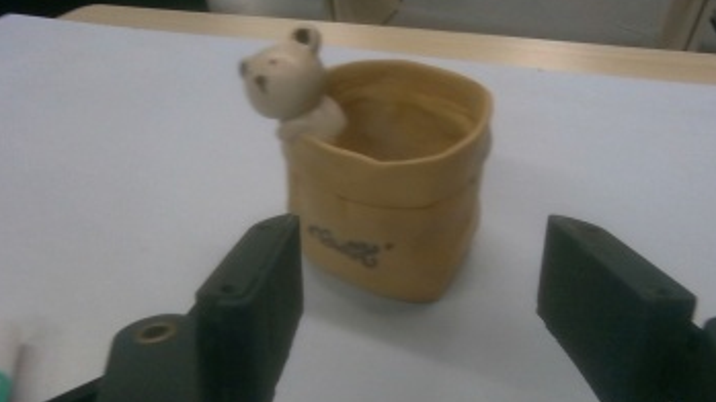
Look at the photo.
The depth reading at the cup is 5.6 inches.
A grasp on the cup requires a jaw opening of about 2.8 inches.
